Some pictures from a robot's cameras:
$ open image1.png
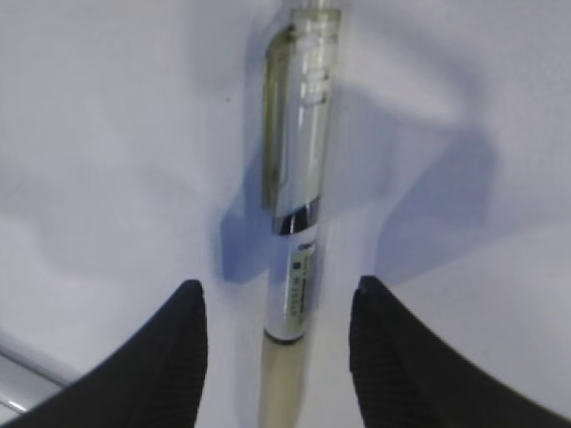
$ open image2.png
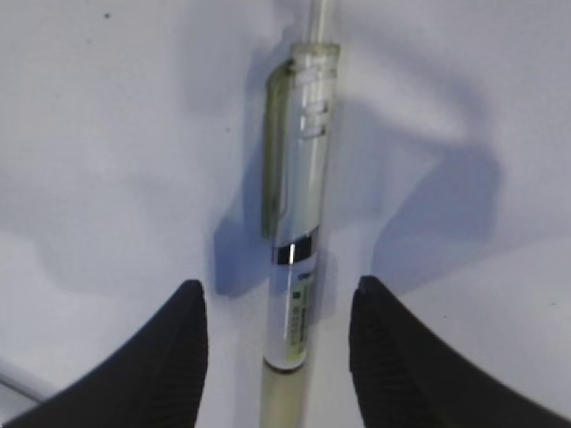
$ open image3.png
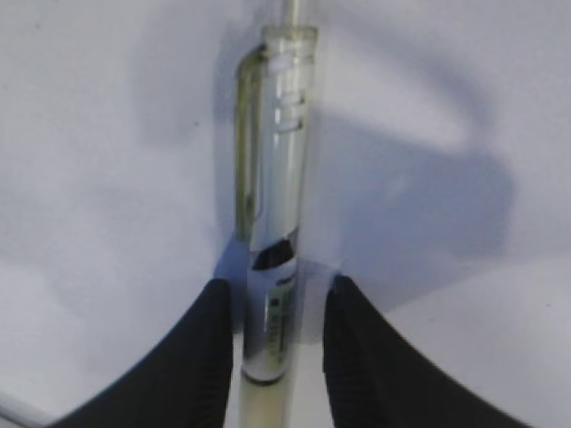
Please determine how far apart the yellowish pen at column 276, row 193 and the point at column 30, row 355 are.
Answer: Looks like 87 mm.
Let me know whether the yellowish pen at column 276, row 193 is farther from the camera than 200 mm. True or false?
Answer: false
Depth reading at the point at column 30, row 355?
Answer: The depth is 133 mm.
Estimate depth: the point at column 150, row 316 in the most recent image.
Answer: 126 mm.
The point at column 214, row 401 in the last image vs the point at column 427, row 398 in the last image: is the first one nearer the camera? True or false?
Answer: false
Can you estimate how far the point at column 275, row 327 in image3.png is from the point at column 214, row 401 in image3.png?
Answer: My estimate is 24 mm.
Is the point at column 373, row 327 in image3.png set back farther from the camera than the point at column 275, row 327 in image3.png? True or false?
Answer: false
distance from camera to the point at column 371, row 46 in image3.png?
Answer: Roughly 95 mm.
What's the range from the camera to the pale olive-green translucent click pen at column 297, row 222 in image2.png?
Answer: 114 mm, roughly.
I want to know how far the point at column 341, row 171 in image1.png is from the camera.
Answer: About 119 mm.
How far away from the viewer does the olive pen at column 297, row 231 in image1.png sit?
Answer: 117 mm, roughly.
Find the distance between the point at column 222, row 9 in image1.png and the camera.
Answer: Looks like 104 mm.
